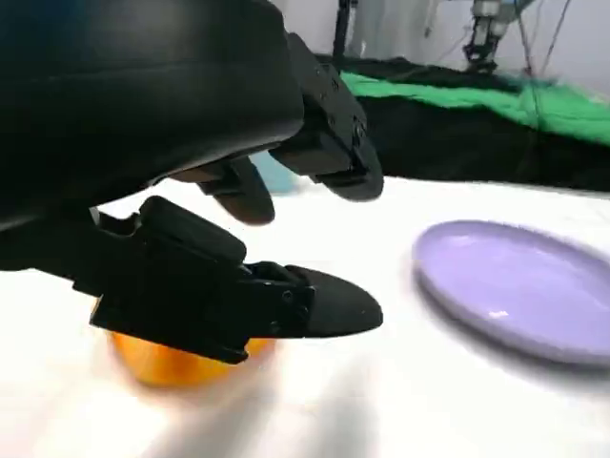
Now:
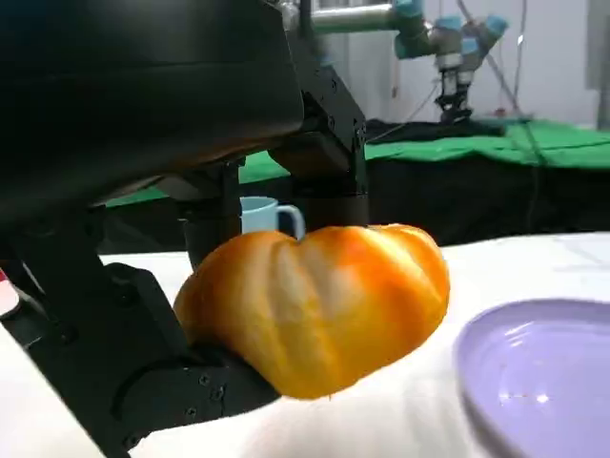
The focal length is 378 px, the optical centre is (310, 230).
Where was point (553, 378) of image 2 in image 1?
[474, 267]
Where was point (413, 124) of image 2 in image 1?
[436, 69]
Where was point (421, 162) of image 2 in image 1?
[432, 107]
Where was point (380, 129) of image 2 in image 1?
[406, 67]
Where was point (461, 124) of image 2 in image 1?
[483, 76]
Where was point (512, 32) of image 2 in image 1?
out of view
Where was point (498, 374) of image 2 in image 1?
[438, 259]
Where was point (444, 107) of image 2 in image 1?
[470, 56]
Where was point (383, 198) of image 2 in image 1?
[391, 134]
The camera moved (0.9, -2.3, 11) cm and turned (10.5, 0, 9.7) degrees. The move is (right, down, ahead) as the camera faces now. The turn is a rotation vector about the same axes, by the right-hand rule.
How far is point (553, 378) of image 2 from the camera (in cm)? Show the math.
Match in image 1: (474, 267)
Lens distortion: small
Corrected for the turn = (474, 267) rotated by (-10.5, 0, -9.7) degrees = (489, 309)
Disparity in y = 309 − 378 = -69 px
Pixels from centre = 309 − 230 = 79 px
Depth = (focal length × move down − pixels from centre × move ahead) / disparity = (378 × (-2.3) − 79 × 11) / (-69) = (-869.4 − 869) / (-69) = -1738.4 / (-69) = 25.2 cm
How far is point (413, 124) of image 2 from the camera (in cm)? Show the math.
Match in image 1: (436, 69)
Lens distortion: small
Corrected for the turn = (436, 69) rotated by (-10.5, 0, -9.7) degrees = (407, 128)
Disparity in x = 407 − 413 = -6 px, too small to triangulate
Depth by eye ≈ 119.7 cm
